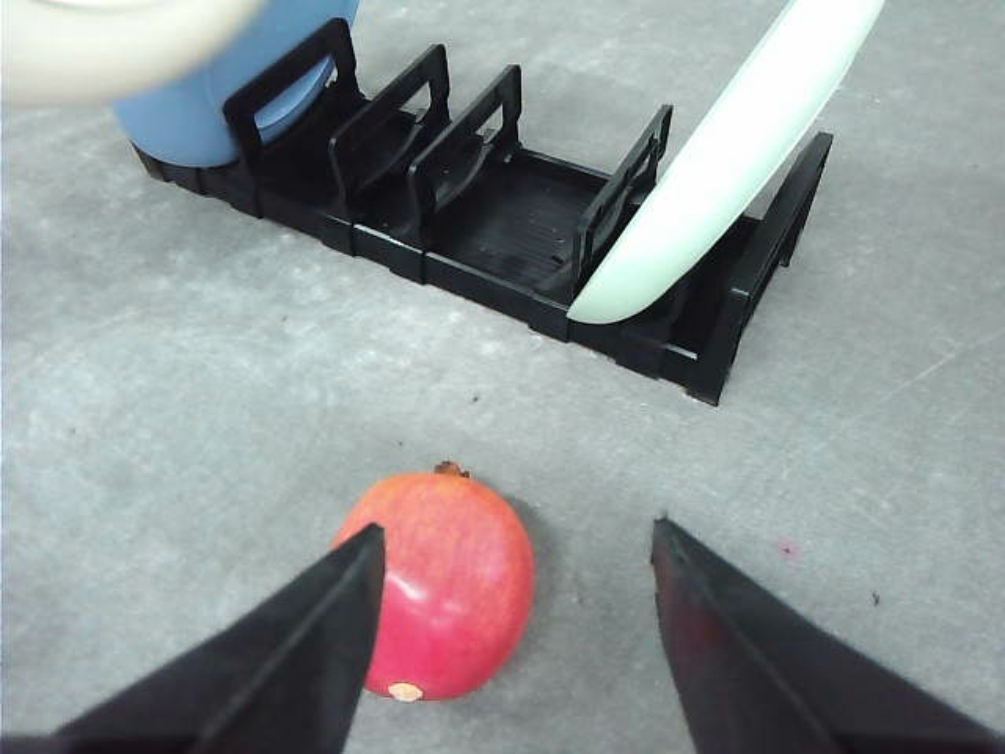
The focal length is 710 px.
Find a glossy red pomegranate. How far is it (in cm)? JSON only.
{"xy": [459, 581], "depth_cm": 23.2}
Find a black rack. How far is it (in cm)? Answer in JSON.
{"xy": [431, 195], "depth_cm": 37.1}
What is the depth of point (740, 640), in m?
0.085
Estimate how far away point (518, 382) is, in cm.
36.3
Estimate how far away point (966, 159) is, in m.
0.445
